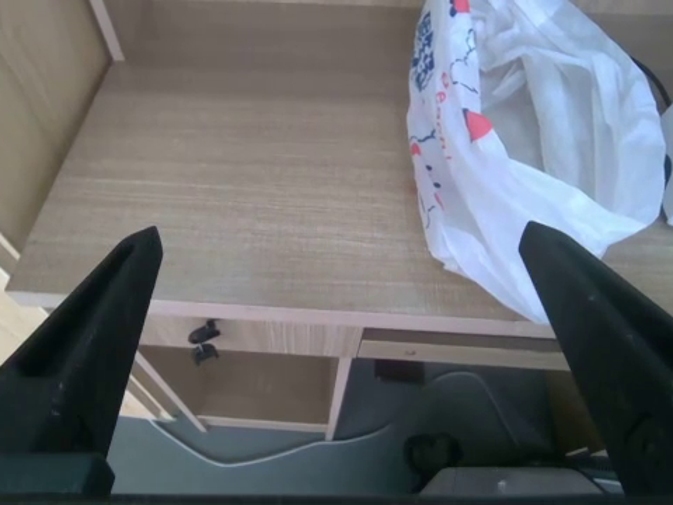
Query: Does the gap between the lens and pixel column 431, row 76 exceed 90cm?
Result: No.
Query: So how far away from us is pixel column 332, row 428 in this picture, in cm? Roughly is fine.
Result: 85
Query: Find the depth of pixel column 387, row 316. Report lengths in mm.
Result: 376
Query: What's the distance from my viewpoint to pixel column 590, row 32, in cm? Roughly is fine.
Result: 47
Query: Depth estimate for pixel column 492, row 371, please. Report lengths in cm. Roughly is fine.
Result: 107
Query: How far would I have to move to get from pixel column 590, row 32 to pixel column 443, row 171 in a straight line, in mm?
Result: 216
